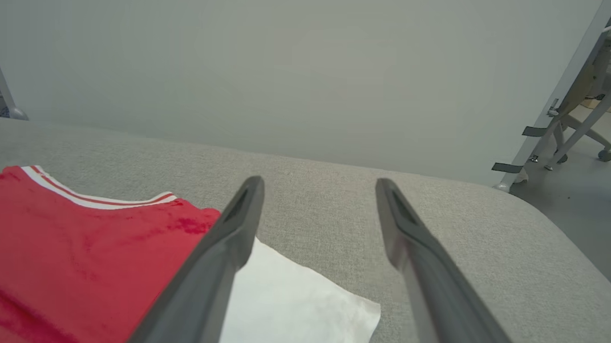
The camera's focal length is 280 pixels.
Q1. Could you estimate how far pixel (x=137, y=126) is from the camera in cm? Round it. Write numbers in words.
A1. Sixty-five centimetres

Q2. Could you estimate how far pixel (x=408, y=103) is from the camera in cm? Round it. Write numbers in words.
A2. Fifty-six centimetres

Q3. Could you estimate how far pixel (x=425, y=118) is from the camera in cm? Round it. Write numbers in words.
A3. Fifty-seven centimetres

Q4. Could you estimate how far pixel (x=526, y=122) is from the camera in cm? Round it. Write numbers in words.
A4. Fifty-six centimetres

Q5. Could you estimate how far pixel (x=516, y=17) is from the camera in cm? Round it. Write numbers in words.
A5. Forty-five centimetres

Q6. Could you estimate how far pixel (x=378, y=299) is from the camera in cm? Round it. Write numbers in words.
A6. Twenty-two centimetres

